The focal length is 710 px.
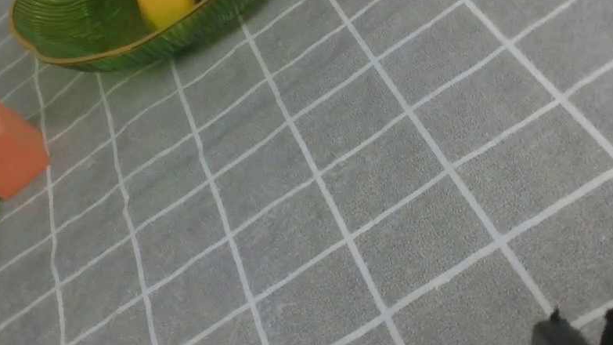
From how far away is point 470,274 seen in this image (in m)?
0.246

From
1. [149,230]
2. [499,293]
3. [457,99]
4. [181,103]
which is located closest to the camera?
[499,293]

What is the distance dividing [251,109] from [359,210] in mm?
100

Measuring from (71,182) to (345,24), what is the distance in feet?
0.593

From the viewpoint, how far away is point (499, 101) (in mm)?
282

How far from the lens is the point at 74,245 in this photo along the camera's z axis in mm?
372

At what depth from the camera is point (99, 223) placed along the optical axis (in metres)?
0.372

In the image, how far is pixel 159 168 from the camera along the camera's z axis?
1.222 feet

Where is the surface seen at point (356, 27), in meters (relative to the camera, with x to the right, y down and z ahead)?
(0.025, -0.071, 0.352)

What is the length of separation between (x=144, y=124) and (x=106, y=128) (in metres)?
0.033

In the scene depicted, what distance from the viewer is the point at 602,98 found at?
0.848 feet

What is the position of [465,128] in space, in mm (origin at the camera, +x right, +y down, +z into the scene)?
(63, -17, 282)

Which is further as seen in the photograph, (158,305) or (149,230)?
(149,230)

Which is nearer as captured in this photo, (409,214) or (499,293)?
(499,293)

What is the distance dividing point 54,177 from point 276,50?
15.6 centimetres

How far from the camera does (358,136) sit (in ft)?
1.021

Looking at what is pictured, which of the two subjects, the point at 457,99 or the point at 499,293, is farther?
the point at 457,99

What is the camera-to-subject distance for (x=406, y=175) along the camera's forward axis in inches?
11.24

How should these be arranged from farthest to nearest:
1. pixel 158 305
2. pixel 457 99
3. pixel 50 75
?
pixel 50 75, pixel 158 305, pixel 457 99

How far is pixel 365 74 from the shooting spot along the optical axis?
329 millimetres

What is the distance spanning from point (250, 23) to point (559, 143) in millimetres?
204

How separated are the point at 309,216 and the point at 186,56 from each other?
16.3 cm

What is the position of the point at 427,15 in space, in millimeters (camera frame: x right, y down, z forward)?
(56, -72, 330)
